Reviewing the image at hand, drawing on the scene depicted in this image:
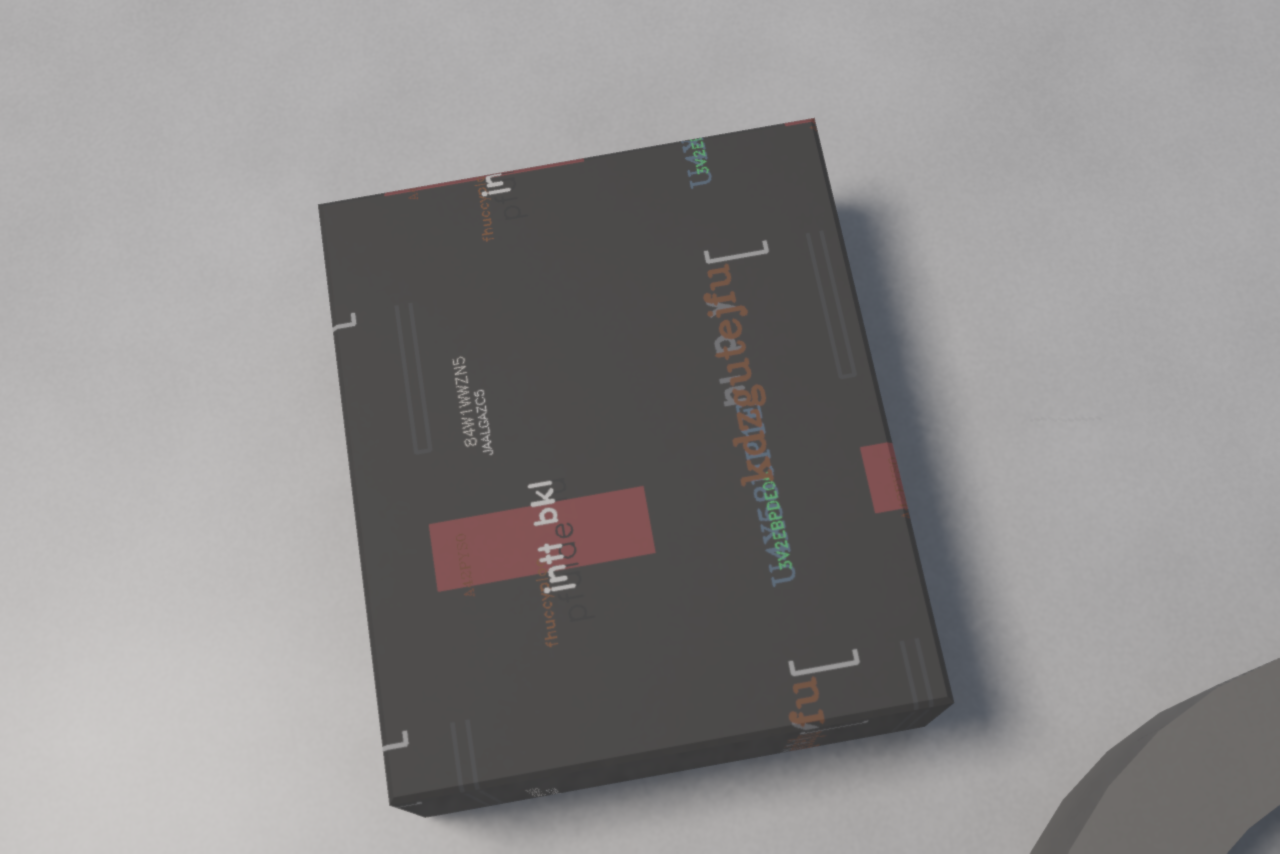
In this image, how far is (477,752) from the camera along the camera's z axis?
181mm

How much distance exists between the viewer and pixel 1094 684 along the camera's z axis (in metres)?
0.207

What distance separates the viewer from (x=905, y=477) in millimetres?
217

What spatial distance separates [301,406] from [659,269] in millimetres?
61

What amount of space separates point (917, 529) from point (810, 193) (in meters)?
0.051

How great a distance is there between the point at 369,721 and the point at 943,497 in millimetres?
88

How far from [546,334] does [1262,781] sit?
104mm

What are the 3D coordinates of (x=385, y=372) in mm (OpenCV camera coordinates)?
(-33, -7, 197)

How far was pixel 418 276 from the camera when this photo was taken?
0.201m

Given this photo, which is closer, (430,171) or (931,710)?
(931,710)

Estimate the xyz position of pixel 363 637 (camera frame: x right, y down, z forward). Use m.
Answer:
(-0.039, 0.030, 0.213)

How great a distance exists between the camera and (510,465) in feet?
0.630

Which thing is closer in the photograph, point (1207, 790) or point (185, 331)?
point (1207, 790)

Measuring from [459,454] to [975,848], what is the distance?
0.285 feet

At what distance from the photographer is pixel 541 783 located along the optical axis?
0.613ft

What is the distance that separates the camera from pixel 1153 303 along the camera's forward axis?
0.735 feet

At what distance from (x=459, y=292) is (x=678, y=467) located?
0.125 feet

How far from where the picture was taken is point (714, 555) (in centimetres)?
18.7

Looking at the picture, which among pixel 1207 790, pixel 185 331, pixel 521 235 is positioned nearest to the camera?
pixel 1207 790

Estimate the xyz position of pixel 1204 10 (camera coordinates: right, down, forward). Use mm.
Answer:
(90, -66, 239)

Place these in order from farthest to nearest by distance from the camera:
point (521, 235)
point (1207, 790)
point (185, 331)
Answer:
point (185, 331)
point (521, 235)
point (1207, 790)

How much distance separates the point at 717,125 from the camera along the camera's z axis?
23.6 centimetres
